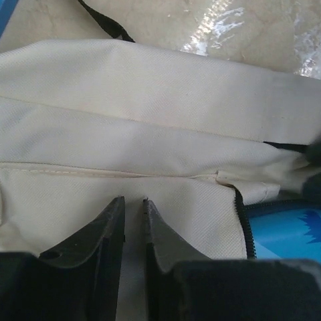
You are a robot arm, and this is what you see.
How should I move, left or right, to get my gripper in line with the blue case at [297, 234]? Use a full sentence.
The side of the gripper that the blue case at [297, 234] is on is the right.
